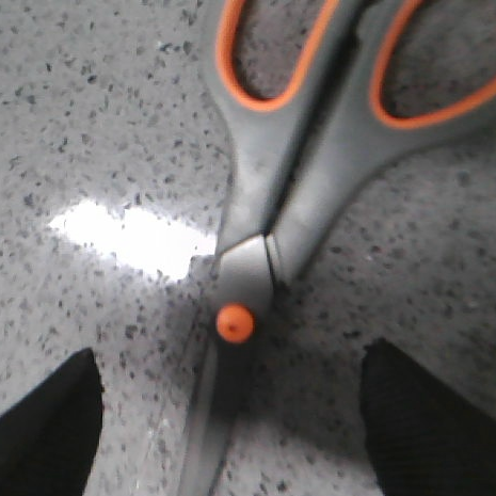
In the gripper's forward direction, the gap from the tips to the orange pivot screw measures 1.0 inches.
